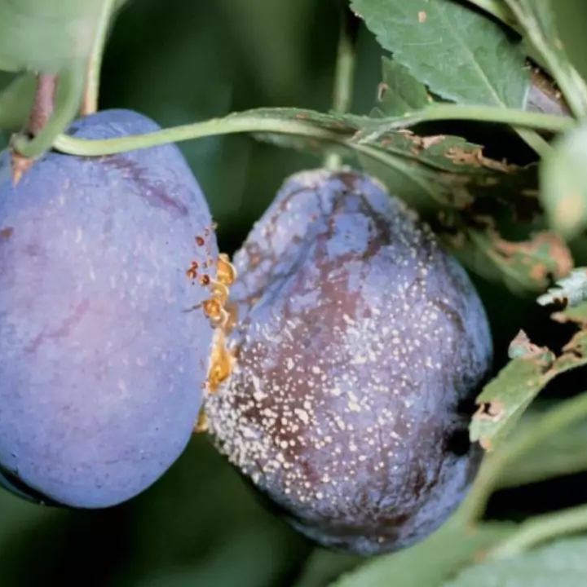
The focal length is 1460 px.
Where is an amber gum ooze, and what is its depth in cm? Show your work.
Location: (221, 328)
Endpoints: (205, 430), (224, 254)
Apparent span = √((224 - 205)² + (430 - 254)²) = 177 px
True span ≈ 2.2 cm
Depth = focal length × true span / apparent span = 1460 × 2.2 / 177 = 18.1 cm
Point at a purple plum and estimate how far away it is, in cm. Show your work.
Location: (69, 318)
Endpoints: (41, 500), (101, 113)
Apparent span = √((101 - 41)² + (500 - 113)²) = 392 px
True span ≈ 4.4 cm
Depth = focal length × true span / apparent span = 1460 × 4.4 / 392 = 16.4 cm
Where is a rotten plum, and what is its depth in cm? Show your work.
Location: (350, 365)
Endpoints: (332, 173), (372, 553)
Apparent span = √((372 - 332)² + (553 - 173)²) = 382 px
True span ≈ 4.8 cm
Depth = focal length × true span / apparent span = 1460 × 4.8 / 382 = 18.3 cm
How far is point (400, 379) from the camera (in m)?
0.182
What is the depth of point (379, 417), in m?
0.181
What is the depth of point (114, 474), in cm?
16.8
